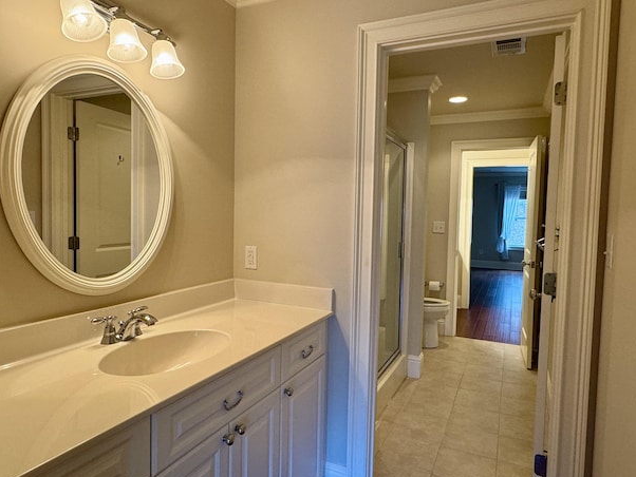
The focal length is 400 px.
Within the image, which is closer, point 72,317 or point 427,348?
point 72,317

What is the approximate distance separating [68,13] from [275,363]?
4.19ft

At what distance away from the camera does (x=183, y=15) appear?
1.69 metres

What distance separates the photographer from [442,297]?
4363 mm

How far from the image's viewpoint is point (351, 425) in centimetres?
181

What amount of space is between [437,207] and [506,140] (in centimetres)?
93

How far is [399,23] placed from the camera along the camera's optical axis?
5.44 feet

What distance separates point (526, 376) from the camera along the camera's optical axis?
10.5 ft

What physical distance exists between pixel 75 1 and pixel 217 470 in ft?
4.72

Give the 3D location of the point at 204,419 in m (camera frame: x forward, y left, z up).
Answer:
(1.10, 0.31, -0.50)

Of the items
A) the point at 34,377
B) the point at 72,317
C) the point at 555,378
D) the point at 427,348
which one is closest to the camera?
the point at 34,377

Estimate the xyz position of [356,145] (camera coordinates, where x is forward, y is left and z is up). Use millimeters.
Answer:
(1742, -169, 410)

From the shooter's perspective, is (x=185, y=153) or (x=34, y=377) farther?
(x=185, y=153)

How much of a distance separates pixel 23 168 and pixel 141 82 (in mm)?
562

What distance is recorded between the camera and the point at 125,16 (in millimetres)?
1339

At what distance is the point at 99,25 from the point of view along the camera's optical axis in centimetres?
124

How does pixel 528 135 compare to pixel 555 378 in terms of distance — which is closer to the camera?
pixel 555 378

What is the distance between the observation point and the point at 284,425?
4.90ft

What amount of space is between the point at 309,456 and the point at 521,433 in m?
1.46

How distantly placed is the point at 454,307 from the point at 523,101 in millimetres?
2156

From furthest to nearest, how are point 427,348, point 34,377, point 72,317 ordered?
1. point 427,348
2. point 72,317
3. point 34,377

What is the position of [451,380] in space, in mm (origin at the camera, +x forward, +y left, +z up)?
(3113, -1044, -1109)

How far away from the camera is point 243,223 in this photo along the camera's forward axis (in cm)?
203
